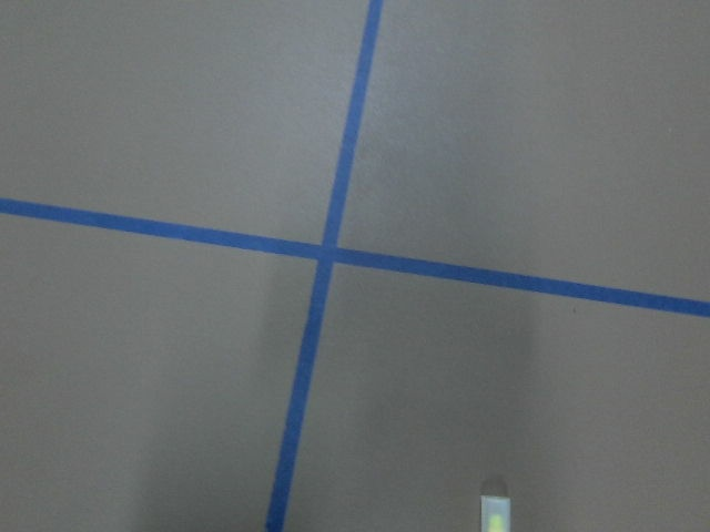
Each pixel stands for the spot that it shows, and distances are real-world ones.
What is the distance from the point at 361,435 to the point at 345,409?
0.015m

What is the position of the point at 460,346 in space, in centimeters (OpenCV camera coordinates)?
(5.3, 4.2, 25.9)

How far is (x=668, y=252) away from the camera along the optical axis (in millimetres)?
265

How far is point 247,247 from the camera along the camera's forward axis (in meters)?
0.264

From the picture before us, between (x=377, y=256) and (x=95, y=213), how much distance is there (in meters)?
0.147

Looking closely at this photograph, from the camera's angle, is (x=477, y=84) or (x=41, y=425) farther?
(x=477, y=84)

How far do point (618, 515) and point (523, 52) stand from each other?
242mm

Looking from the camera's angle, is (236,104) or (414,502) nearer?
(414,502)

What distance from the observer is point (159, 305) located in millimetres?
259

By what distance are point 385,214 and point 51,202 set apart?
6.77 inches

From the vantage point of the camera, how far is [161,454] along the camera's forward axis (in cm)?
25.1

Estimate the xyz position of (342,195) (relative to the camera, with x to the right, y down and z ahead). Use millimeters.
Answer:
(-7, -36, 271)

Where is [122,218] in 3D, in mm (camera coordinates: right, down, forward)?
(-121, -23, 265)

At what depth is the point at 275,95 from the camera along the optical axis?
10.95 inches

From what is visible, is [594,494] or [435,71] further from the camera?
[435,71]

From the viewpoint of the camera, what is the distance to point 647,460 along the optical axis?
0.252 m

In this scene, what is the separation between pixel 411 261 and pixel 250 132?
0.363 ft

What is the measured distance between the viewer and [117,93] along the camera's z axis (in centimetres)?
27.3

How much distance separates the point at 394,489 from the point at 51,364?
0.178m

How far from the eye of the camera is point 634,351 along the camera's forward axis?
0.849 ft

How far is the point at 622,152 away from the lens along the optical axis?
0.893ft
